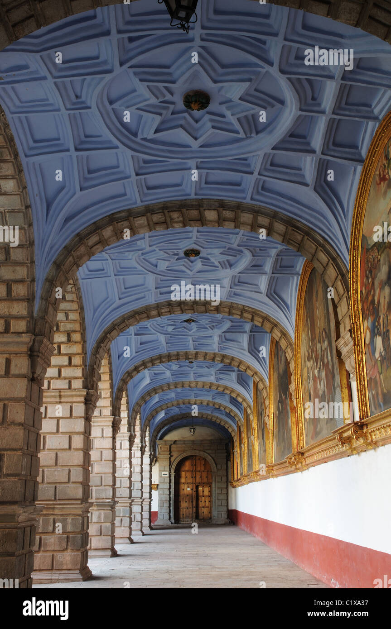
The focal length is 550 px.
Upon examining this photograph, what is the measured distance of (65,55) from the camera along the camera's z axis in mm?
6496

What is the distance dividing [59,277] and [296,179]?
4137mm

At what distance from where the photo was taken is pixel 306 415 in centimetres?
1101

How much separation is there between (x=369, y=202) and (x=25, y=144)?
15.6 feet

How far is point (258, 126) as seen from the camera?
7.91 metres

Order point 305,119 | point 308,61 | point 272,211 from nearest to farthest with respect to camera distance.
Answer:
point 308,61
point 305,119
point 272,211

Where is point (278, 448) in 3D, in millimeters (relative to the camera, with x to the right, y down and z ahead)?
(2232, 3585, 14805)

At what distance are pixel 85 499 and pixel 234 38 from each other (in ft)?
29.1

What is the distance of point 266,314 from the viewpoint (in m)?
13.6

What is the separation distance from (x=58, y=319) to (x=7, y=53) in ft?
21.7

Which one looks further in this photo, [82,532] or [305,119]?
[82,532]

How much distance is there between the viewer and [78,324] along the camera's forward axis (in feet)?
39.7

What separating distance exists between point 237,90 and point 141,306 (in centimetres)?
742

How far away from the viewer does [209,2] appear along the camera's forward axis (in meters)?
6.02

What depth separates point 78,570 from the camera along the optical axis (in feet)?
33.9

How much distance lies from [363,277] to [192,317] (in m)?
8.98

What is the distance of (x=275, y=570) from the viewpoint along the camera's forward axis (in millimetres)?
11094

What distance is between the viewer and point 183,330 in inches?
672

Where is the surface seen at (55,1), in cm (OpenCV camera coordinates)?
(-121, -270, 477)

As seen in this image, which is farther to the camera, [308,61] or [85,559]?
[85,559]

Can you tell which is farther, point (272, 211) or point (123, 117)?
point (272, 211)

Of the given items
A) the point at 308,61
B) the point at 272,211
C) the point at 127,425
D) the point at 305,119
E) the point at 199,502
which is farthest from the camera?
the point at 199,502

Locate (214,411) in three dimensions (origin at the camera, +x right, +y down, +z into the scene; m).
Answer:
(1.05, 5.32, 30.41)
